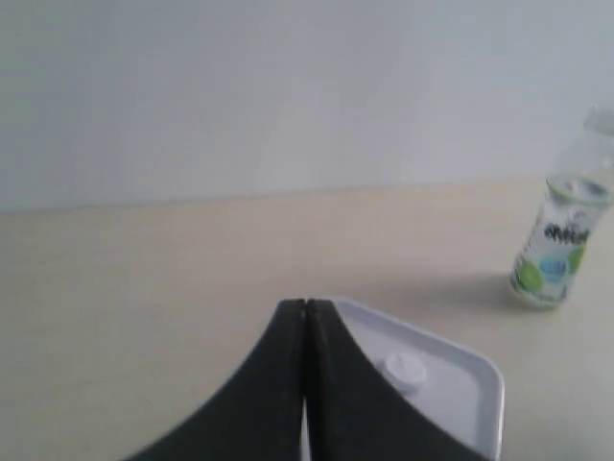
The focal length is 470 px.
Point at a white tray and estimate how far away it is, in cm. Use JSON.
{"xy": [459, 396], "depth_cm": 44.0}
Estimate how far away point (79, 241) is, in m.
0.58
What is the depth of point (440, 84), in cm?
71.3
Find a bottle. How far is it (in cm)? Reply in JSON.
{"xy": [580, 181], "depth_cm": 47.3}
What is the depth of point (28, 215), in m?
0.61
